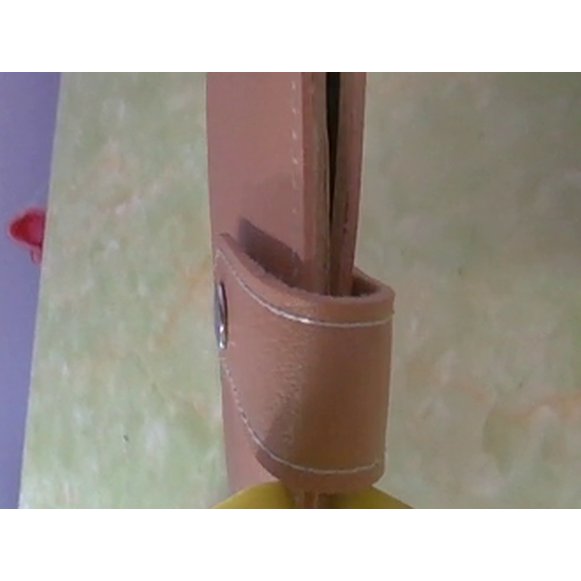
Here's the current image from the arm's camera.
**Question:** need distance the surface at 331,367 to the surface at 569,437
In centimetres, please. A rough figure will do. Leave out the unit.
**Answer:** 15

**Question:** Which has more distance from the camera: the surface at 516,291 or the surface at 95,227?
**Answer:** surface at 95,227

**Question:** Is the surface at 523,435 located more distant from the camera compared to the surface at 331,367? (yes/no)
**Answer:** yes

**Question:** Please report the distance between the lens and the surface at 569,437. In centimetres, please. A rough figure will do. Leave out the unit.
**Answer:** 20

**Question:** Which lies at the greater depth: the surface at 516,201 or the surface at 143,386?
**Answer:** surface at 143,386

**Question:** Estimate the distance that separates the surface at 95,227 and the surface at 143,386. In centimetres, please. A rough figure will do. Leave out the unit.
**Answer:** 14

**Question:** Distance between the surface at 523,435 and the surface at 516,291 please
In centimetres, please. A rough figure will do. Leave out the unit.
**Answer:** 5

